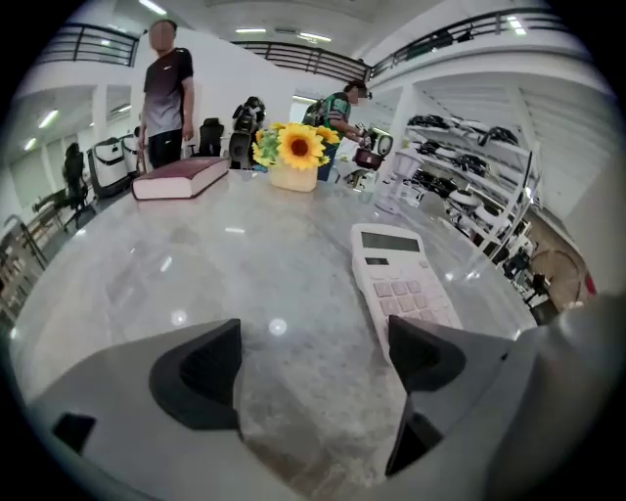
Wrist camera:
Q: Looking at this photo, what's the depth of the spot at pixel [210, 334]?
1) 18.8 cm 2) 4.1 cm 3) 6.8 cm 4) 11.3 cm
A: 3)
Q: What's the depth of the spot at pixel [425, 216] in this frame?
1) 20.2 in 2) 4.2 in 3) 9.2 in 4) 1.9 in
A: 1)
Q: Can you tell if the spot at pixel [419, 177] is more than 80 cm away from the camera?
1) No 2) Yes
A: 2)
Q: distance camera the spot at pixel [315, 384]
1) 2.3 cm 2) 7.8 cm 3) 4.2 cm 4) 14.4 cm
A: 2)
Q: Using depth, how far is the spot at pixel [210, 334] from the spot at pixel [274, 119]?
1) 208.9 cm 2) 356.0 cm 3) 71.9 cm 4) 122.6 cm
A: 2)
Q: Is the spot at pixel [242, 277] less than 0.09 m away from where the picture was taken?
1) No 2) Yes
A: 1)
